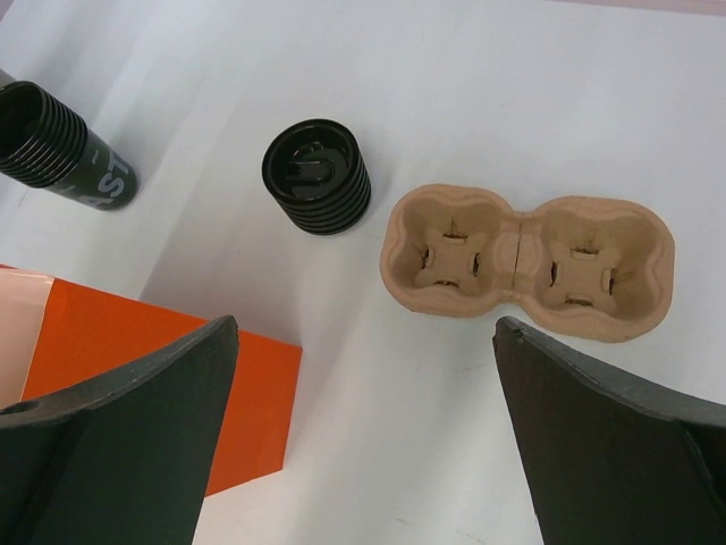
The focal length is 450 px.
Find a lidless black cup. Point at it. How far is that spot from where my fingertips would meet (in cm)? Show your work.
Where the fingertips would meet: at (364, 325), depth ≈ 14.9 cm
Lidless black cup: at (51, 152), depth ≈ 41.4 cm
Ahead = object depth - fingertip depth = 41.4 - 14.9 = 26.5 cm
Right of the fingertips ≈ -29.8 cm
Down from the fingertips ≈ -13.3 cm
Total distance = sqrt(ahead^2 + right^2 + down^2) = sqrt(26.5^2 + (-29.8)^2 + (-13.3)^2) = 42.0 cm
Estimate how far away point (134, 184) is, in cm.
52.2
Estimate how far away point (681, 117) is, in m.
0.404
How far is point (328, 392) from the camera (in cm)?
40.7
